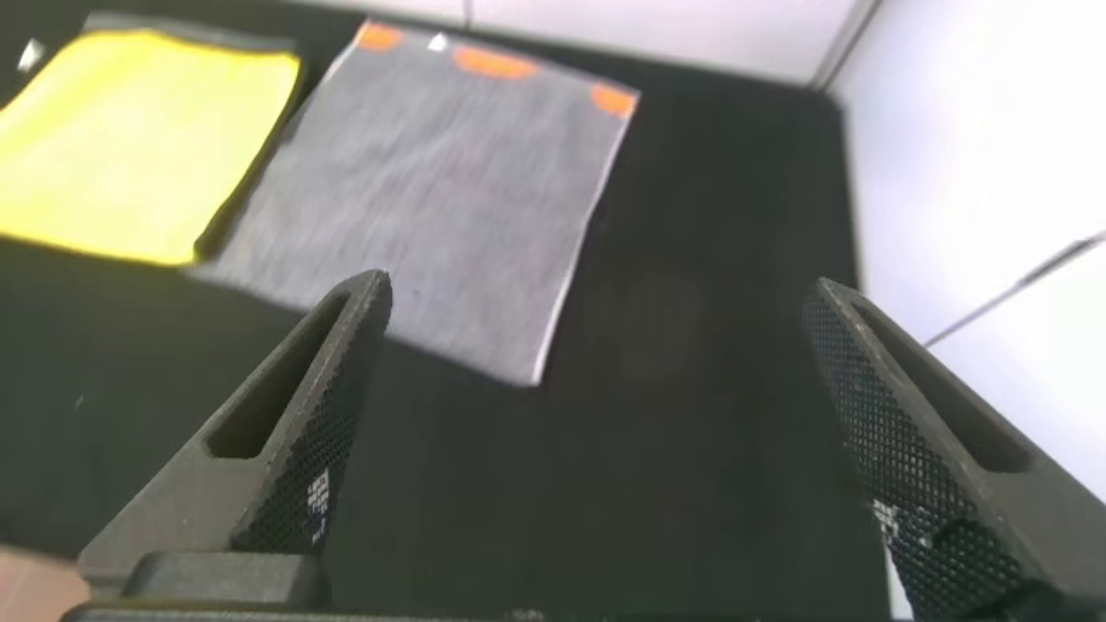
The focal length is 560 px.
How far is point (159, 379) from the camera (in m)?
0.431
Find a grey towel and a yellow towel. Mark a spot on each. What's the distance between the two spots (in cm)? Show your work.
Grey towel: pixel (436, 173), depth ≈ 53.0 cm
Yellow towel: pixel (135, 128), depth ≈ 54.0 cm
Difference across the image ≈ 30.0 cm
Depth difference = 54.0 − 53.0 = 1.0 cm
Straight-line distance = √(difference across the image² + depth difference²) = √(30.0² + 1.0²) = 30.0 cm
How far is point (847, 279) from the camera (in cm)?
50.6
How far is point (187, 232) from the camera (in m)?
0.480
